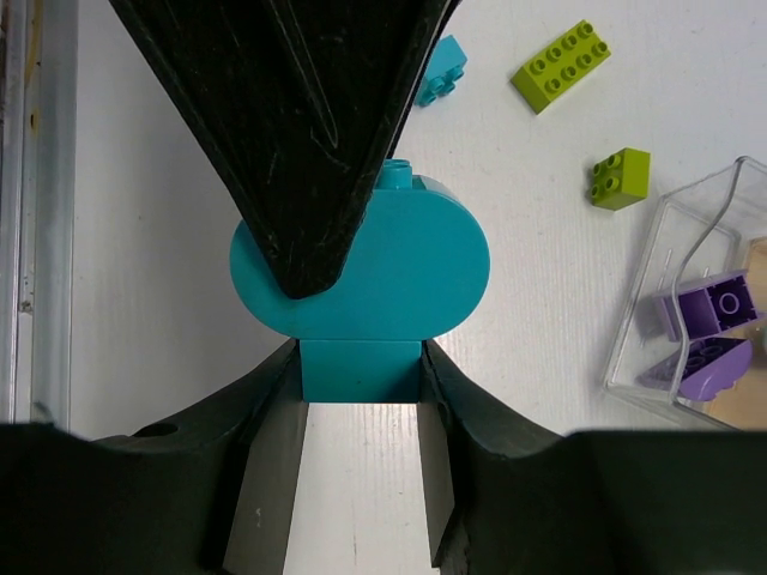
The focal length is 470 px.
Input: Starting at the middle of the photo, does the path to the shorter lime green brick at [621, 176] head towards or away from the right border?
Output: towards
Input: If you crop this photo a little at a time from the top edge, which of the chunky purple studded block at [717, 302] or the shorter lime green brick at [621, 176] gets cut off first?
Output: the shorter lime green brick
